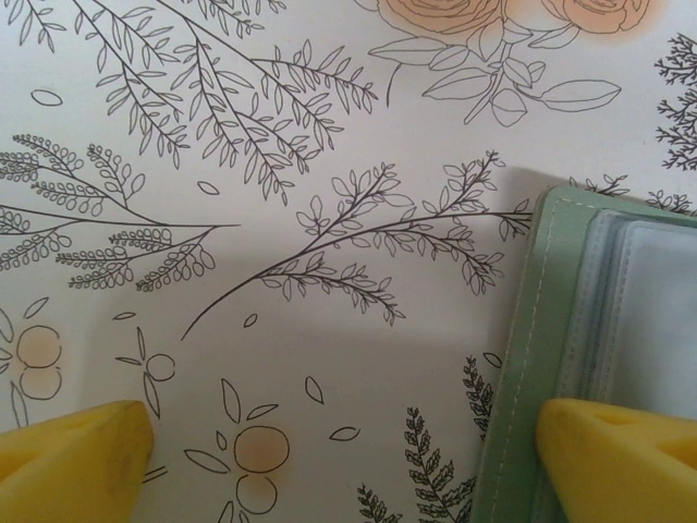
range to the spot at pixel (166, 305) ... 10.1 cm.
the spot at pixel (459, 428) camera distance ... 9.9 cm.
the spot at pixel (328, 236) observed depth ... 10.3 cm.
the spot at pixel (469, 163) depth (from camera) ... 10.5 cm.
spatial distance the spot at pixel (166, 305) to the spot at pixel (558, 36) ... 12.0 cm.
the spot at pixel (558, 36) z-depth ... 10.9 cm.
